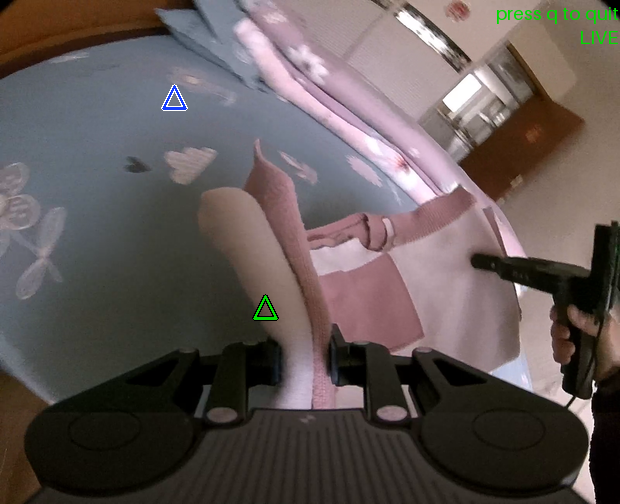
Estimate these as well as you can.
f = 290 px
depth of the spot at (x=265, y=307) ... 11.8 cm.
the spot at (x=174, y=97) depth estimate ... 51.2 cm.
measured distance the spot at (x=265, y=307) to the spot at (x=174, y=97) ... 61.7 cm.
